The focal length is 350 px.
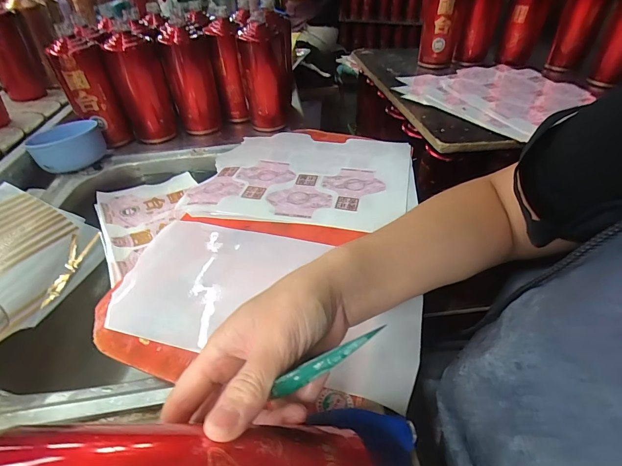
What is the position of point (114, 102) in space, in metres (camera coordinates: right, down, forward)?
(-0.326, -0.218, 0.579)

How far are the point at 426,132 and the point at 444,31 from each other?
1.087 feet

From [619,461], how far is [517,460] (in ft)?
0.173

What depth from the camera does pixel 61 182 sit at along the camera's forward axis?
524mm

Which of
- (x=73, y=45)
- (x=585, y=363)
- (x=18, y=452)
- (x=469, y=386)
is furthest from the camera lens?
(x=73, y=45)

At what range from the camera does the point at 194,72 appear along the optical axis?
2.014 feet

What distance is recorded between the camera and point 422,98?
0.636m

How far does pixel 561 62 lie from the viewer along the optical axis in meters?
0.770

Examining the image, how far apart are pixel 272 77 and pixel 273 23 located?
13.9 cm

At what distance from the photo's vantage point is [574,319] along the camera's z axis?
181 mm

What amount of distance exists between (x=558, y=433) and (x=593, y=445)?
0.018 metres

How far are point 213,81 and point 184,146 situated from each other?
133 mm

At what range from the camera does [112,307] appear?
342 millimetres

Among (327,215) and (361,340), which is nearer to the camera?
(361,340)

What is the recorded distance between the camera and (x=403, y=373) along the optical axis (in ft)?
0.962

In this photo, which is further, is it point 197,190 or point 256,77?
point 256,77

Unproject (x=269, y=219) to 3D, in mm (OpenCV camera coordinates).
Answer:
(-54, -17, 448)

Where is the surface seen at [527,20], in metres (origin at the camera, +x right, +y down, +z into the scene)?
(0.440, -0.432, 0.708)

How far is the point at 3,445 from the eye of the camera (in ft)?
0.486

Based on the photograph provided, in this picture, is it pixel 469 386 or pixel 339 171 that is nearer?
pixel 469 386

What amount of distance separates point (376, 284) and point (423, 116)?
432 mm

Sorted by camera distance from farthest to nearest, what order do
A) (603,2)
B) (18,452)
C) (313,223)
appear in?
(603,2) > (313,223) > (18,452)

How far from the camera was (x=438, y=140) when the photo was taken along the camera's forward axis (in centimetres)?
51.9
